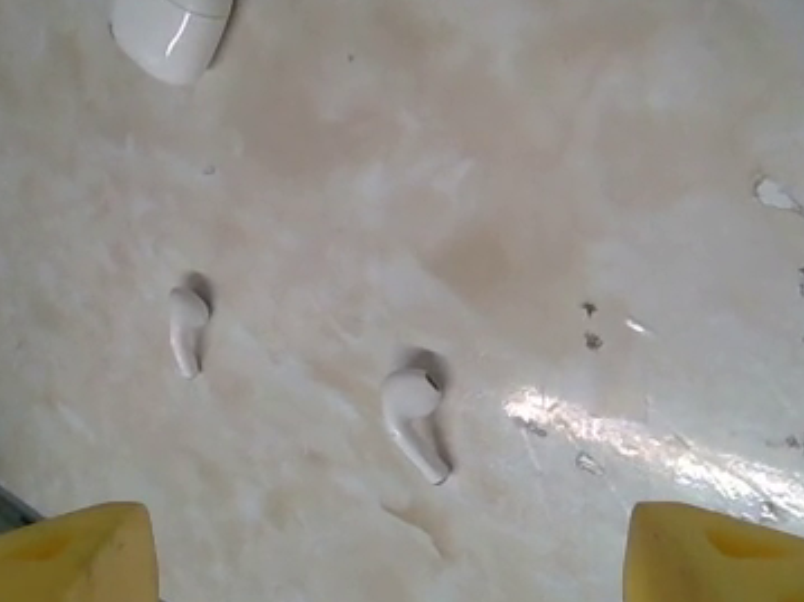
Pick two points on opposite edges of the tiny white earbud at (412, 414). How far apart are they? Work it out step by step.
Real size ≈ 2.8 cm
Edge pixels: (407, 369), (419, 471)
Size in pixels = sqrt((419 - 407)^2 + (471 - 369)^2) = 103 px
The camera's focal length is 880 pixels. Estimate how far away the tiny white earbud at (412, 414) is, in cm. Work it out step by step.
Depth = focal length * real size / size in pixels = 880 * 2.8 / 103 = 23.9 cm
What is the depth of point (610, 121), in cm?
20.4
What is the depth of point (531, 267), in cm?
22.1
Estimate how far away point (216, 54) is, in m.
0.286
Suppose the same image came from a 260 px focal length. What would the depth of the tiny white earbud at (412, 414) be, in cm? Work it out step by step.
Depth = focal length * real size / size in pixels = 260 * 2.8 / 103 = 7.1 cm
